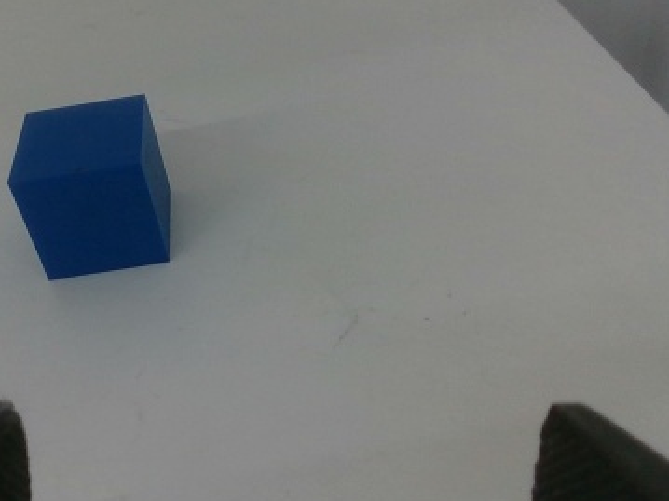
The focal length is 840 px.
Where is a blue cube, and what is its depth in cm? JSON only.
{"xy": [90, 189], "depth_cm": 31.5}
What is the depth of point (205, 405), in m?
0.284
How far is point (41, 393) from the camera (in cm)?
29.9
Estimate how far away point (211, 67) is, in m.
0.466
